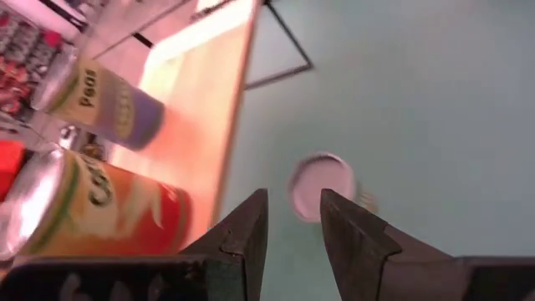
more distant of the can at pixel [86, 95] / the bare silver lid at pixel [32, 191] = can
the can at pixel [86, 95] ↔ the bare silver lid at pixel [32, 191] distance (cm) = 12
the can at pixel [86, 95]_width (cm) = 6
